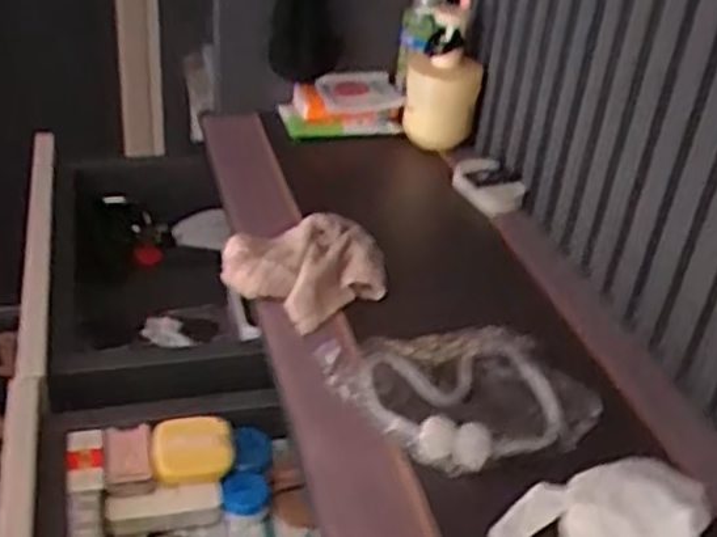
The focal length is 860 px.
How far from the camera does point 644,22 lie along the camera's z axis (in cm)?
64.8

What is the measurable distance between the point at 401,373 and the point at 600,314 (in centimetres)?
23.2

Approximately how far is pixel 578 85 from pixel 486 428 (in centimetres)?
34.7

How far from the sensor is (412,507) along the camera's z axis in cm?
51.9

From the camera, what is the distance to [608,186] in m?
0.711

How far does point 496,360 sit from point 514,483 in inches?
4.03

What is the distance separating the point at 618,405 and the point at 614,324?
0.162 meters

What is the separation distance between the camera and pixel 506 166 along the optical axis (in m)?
0.883

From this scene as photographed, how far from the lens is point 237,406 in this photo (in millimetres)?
636

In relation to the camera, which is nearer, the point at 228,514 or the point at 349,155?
the point at 228,514

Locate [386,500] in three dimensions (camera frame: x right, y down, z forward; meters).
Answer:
(0.017, 0.142, 0.527)

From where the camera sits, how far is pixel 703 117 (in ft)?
1.938

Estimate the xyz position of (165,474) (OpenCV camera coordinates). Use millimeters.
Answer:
(-130, 139, 576)

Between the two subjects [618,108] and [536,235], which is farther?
[536,235]

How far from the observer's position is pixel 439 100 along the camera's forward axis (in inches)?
35.99

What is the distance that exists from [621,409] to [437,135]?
1.557 ft

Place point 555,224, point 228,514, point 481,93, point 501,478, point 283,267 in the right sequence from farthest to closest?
point 481,93 → point 555,224 → point 283,267 → point 228,514 → point 501,478

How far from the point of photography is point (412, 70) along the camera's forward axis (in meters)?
0.891

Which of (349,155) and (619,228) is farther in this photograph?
(349,155)

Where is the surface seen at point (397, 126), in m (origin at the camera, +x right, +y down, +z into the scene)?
(0.044, -0.159, 0.962)

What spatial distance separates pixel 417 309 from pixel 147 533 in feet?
1.539

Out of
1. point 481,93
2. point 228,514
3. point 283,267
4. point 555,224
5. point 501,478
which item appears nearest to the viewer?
point 501,478

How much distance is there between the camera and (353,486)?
1.785 ft
